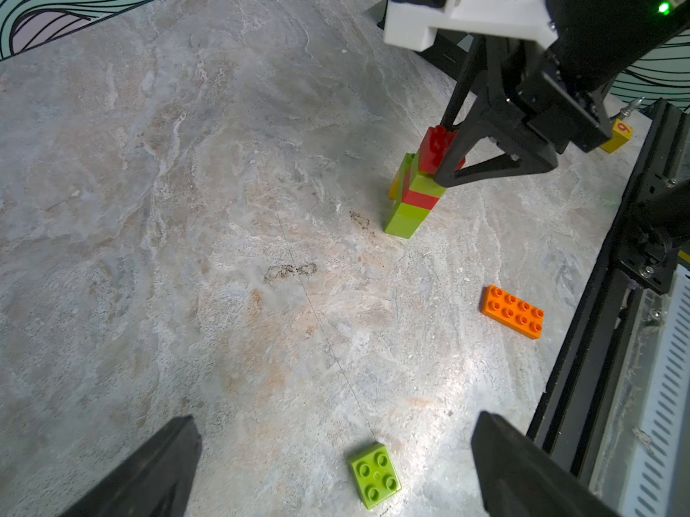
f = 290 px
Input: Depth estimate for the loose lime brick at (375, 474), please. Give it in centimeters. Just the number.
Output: 24
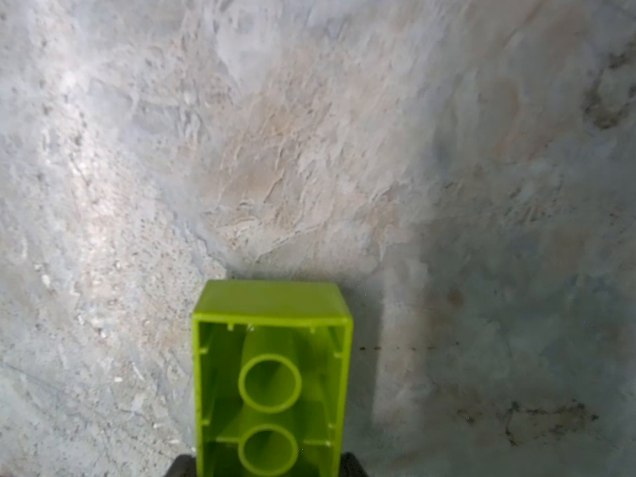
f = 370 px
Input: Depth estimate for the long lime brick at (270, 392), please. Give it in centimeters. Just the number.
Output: 8
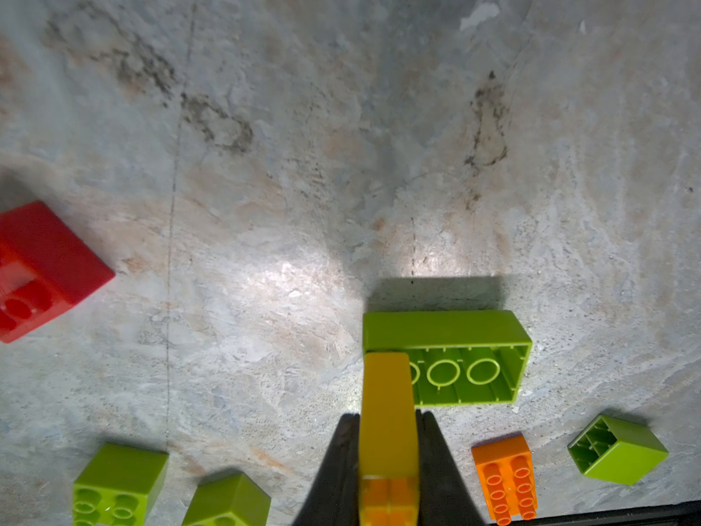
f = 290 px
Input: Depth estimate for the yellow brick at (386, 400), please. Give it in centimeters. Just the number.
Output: 8
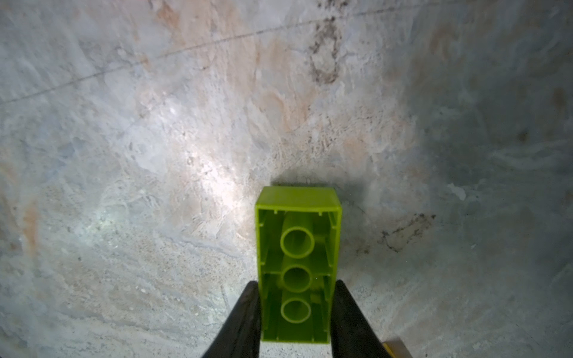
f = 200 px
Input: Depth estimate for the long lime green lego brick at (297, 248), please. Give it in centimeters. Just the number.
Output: 8
